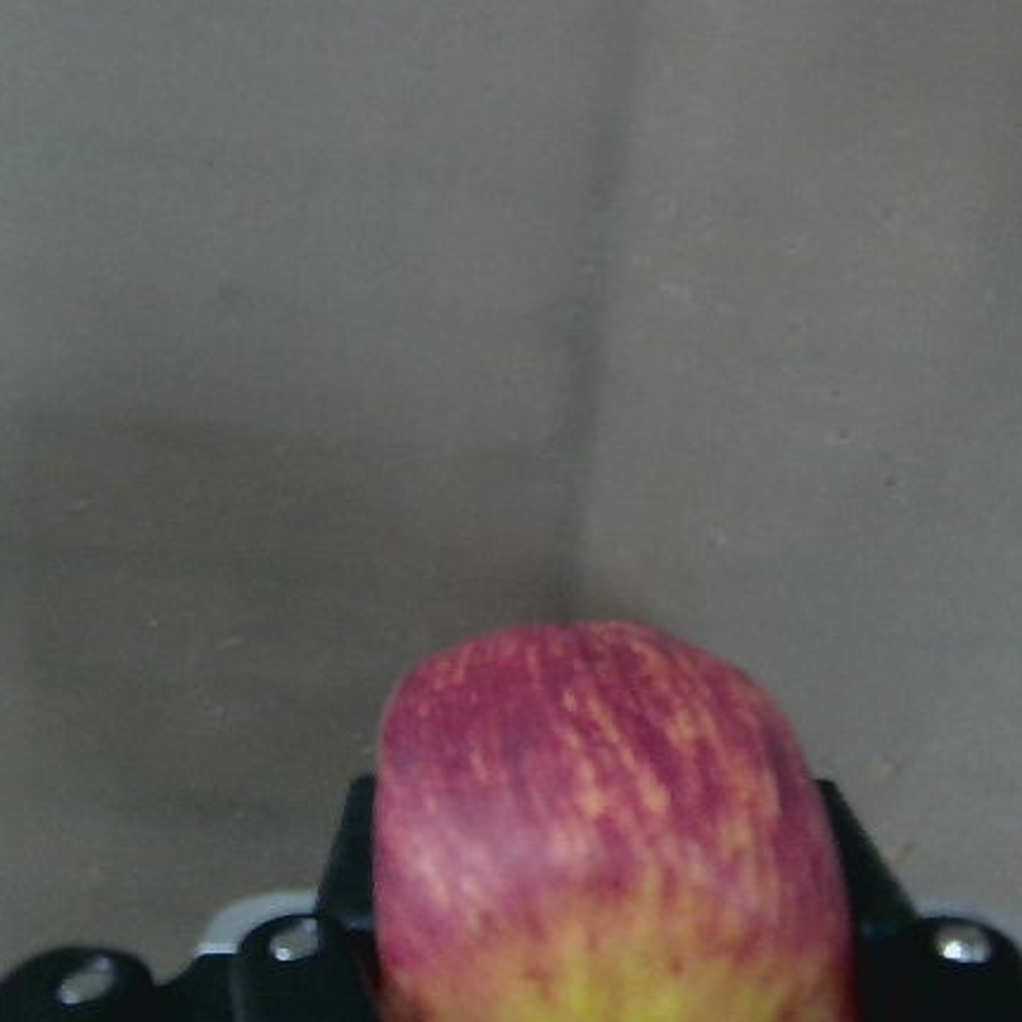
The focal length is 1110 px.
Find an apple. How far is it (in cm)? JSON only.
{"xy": [608, 873], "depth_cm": 10.7}
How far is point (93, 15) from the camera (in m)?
0.14
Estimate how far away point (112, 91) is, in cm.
14.3
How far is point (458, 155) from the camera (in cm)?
14.4
